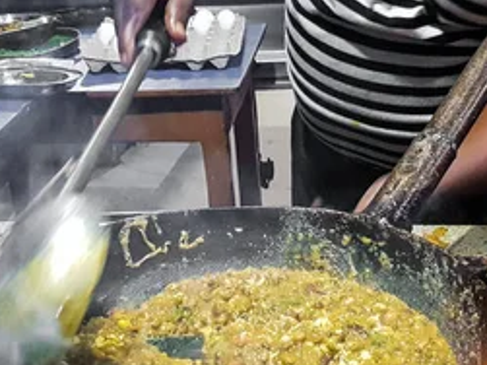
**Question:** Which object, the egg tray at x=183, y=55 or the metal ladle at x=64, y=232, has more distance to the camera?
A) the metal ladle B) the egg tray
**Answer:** B

